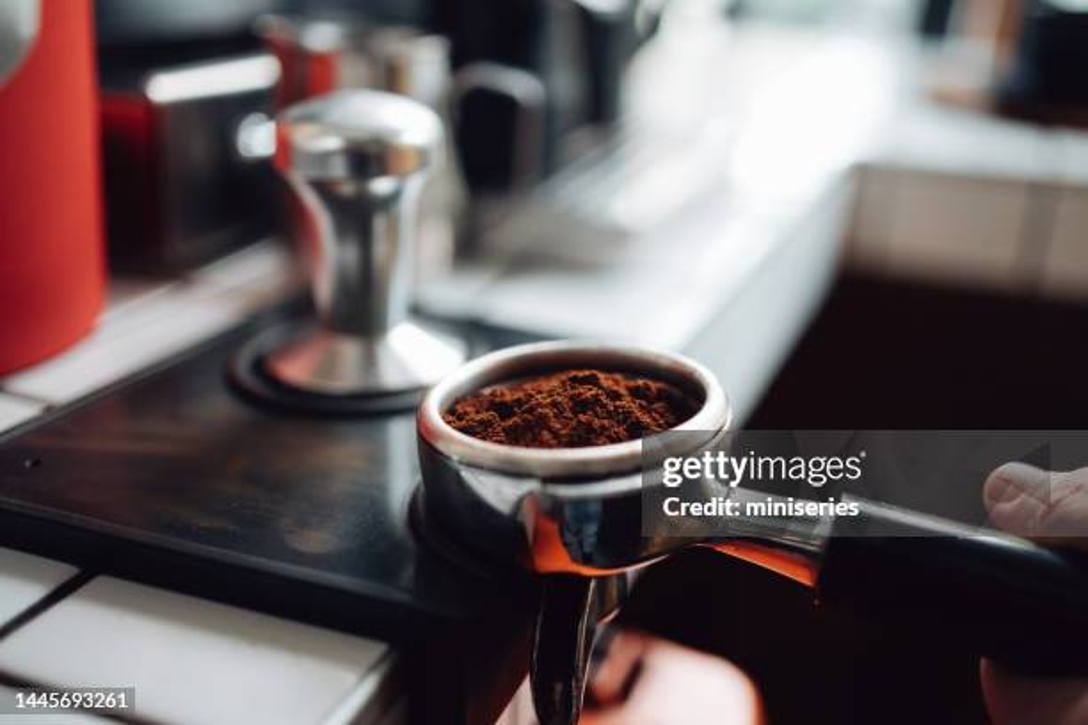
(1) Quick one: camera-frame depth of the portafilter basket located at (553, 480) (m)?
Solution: It's roughly 0.364 metres from the lens.
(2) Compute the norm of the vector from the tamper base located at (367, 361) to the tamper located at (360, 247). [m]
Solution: Looks like 0.033 metres.
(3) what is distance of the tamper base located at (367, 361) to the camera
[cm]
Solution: I'd say 47.9 centimetres.
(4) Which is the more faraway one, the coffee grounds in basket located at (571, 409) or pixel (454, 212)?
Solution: My answer is pixel (454, 212).
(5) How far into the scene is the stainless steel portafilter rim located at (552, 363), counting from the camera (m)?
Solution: Looks like 0.423 metres.
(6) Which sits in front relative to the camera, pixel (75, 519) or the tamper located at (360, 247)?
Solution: It looks like pixel (75, 519) is nearer.
